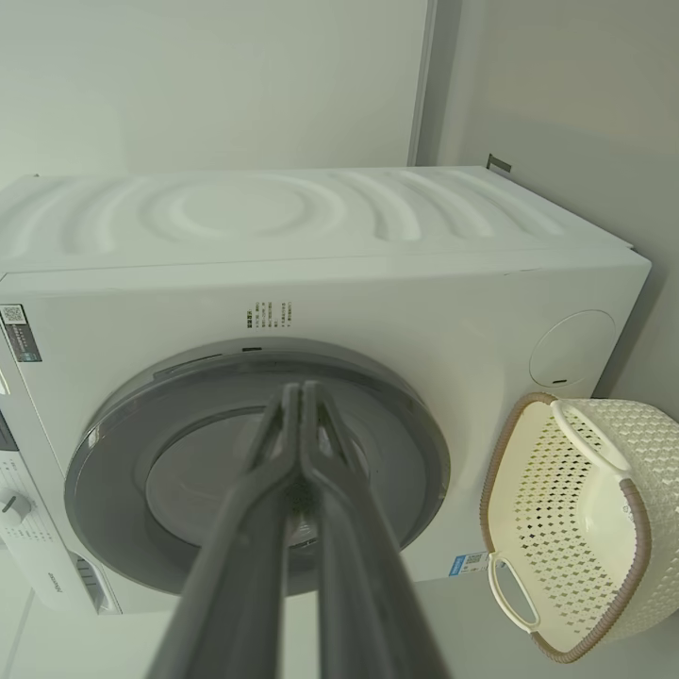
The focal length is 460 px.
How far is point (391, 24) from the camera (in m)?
0.86
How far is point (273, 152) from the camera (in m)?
0.95
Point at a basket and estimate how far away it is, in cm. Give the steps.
Pixel: (611, 507)
Opposite edges: (499, 605), (678, 425)
Span in the image = sqrt((678 - 499)^2 + (605 - 425)^2) = 254 px
Physical span ≈ 30.4 cm
Depth = focal length * physical span / span in the image = 460 * 30.4 / 254 = 55.1 cm
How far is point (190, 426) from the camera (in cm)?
48.9
